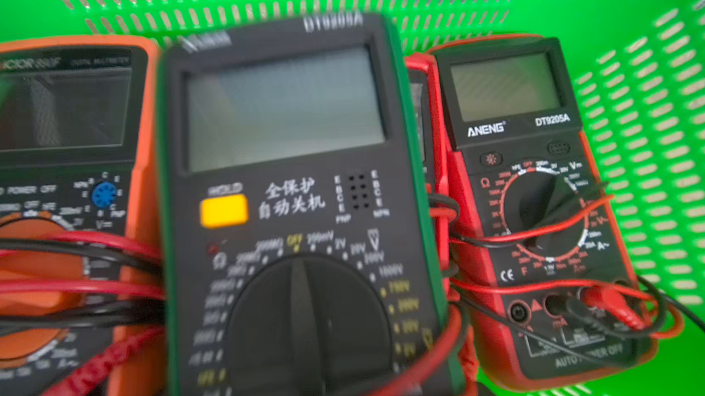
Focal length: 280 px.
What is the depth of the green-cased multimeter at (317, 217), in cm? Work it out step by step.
Real span: about 7.8 cm
Endpoints: (165, 240), (427, 201)
Span in pixels = sqrt((427 - 165)^2 + (240 - 201)^2) = 265 px
Distance = focal length * real span / span in pixels = 280 * 7.8 / 265 = 8.2 cm
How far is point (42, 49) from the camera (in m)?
0.115
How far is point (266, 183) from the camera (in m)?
0.086
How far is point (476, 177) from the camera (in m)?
0.153
